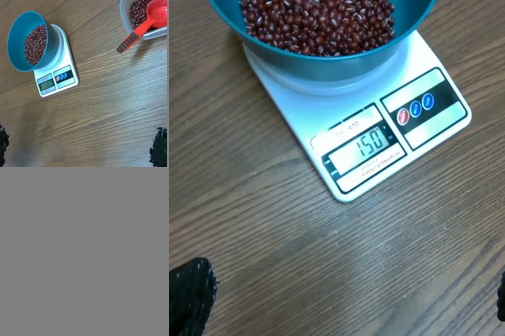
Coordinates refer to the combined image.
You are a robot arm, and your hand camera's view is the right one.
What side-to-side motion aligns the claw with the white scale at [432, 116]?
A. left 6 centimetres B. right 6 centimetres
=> B.
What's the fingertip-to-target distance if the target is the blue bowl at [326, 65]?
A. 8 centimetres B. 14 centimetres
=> B.
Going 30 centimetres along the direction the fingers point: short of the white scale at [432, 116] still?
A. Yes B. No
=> B.
